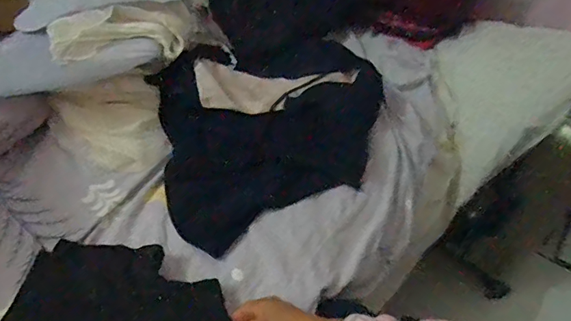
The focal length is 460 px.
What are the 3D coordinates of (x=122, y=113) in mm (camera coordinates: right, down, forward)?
(-282, -81, 790)

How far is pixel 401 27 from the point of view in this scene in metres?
0.977

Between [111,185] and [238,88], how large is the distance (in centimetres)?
25.2

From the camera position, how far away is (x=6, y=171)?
69.2 cm

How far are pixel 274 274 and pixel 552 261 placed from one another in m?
0.944

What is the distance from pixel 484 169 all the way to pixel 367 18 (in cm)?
41.1

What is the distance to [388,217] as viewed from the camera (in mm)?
713

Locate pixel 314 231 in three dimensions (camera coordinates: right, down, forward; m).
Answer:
(0.042, 0.103, 0.658)

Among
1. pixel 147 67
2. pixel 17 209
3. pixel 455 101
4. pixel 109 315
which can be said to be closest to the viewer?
pixel 109 315

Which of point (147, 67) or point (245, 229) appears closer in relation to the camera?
point (245, 229)

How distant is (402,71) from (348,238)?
38.0cm

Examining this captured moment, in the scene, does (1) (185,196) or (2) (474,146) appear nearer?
(1) (185,196)

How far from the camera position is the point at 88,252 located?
589 mm

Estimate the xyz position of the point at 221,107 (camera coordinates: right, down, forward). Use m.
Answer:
(-0.099, -0.082, 0.705)

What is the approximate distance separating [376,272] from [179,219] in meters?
0.299

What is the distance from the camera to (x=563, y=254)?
1.199 m

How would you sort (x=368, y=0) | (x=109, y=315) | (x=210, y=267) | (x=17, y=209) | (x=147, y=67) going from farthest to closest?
(x=368, y=0)
(x=147, y=67)
(x=17, y=209)
(x=210, y=267)
(x=109, y=315)

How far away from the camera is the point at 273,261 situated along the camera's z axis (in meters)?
0.612

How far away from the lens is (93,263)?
0.574 m

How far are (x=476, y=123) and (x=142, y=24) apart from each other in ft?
2.048

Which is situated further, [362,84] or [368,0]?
[368,0]

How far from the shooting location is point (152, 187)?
70.0cm

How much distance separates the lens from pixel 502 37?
844mm
